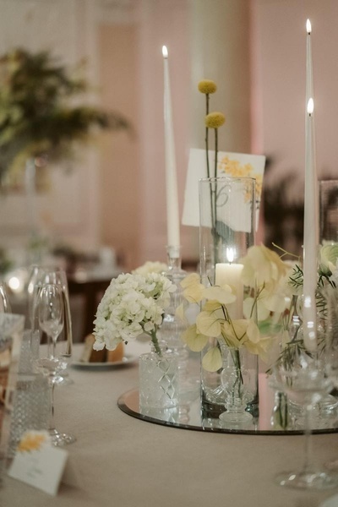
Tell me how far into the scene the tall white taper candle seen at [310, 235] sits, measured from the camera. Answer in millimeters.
approx. 1309 mm
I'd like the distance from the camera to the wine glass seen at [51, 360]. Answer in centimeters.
approx. 139.8 cm
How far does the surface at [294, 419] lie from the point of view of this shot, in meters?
approx. 1.412 m
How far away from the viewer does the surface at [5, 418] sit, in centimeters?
approx. 124.4 cm
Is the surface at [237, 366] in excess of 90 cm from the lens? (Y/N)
Y
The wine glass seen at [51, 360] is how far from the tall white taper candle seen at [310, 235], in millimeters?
approx. 358 mm
